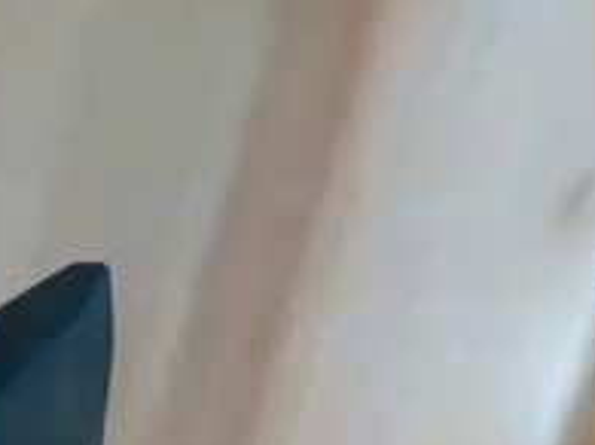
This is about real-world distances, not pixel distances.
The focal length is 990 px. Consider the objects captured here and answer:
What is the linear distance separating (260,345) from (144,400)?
0.033 meters

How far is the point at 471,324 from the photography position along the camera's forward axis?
0.288 metres

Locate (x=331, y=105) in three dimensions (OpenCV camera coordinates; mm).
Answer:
(8, -30, 249)

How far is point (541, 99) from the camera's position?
0.276m

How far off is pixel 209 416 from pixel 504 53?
124 mm

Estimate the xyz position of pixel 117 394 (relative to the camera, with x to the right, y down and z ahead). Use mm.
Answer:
(-45, 42, 247)

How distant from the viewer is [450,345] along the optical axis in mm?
287

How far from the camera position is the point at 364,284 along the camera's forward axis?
26.9cm

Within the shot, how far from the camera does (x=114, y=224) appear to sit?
234 mm

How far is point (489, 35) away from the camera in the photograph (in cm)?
26.3

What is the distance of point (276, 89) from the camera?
0.241m

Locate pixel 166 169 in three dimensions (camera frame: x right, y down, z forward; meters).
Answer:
(-0.031, -0.013, 0.235)

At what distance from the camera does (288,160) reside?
248 millimetres

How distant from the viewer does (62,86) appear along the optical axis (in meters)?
0.219
